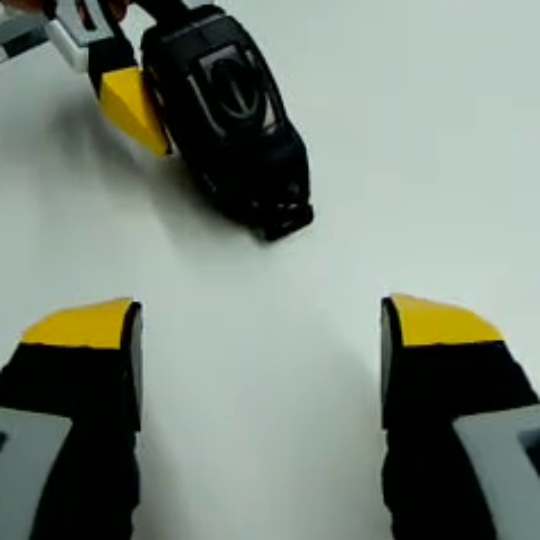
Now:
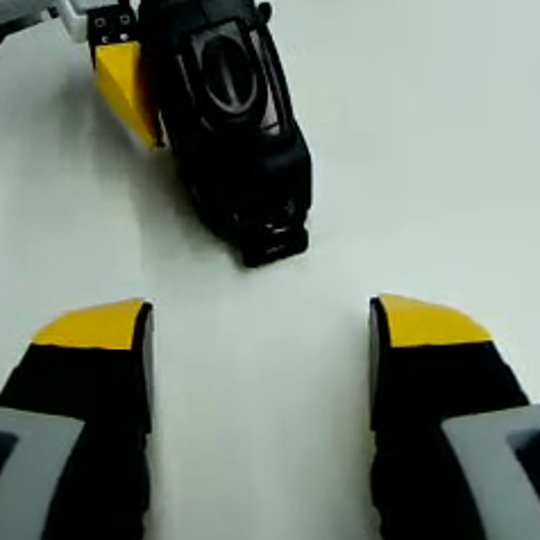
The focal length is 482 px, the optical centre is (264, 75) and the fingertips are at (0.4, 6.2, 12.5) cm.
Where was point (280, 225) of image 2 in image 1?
[289, 204]
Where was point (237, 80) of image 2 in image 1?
[243, 92]
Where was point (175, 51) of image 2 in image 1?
[186, 73]
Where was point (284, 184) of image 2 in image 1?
[287, 170]
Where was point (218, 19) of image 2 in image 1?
[218, 44]
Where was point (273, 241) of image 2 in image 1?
[284, 217]
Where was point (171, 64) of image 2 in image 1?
[182, 85]
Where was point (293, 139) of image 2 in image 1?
[289, 133]
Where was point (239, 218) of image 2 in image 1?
[258, 205]
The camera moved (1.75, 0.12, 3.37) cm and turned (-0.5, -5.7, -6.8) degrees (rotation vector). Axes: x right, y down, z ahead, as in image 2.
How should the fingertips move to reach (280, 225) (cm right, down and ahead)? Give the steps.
Match in image 1: (289, 204)
Lens distortion: small
Without the rotation = (289, 204) rotated by (0.5, 5.7, 6.8) degrees = (322, 206)
Parallax in x = 322 - 280 = 42 px
Pixels from centre = 322 - 264 = 58 px
Depth = (focal length * move right - pixels from centre * move ahead) / parallax = (482 * 1.75 - 58 * 3.37) / 42 = (843.5 - 195.46) / 42 = 648.04 / 42 = 15.4 cm
Right of the camera: about 0.5 cm
Down from the camera: about 5.0 cm
Offset = (right, down, depth) - fingertips = (0.5, 5.0, 15.4) - (0.4, 6.2, 12.5) = (0.1, -1.2, 2.9) cm
Is that point where the fingertips would close? no
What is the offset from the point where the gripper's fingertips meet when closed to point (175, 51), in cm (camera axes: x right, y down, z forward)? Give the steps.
Match in image 1: (186, 73)
Lens distortion: small
Without the rotation = (186, 73) rotated by (0.5, 5.7, 6.8) degrees = (235, 63)
Parallax in x = 235 - 175 = 60 px
Pixels from centre = 235 - 264 = -29 px
Depth = (focal length * move right - pixels from centre * move ahead) / parallax = (482 * 1.75 - (-29) * 3.37) / 60 = (843.5 - (-97.73)) / 60 = 941.23 / 60 = 15.7 cm
Right of the camera = (x - centre x) * depth / focal length = (175 - 264) * 15.7 / 482 = -2.9 cm
Down from the camera = (y - centre y) * depth / focal length = (51 - 75) * 15.7 / 482 = -0.8 cm
Offset = (right, down, depth) - fingertips = (-2.9, -0.8, 15.7) - (0.4, 6.2, 12.5) = (-3.3, -7.0, 3.2) cm
Is that point where the fingertips would close? no
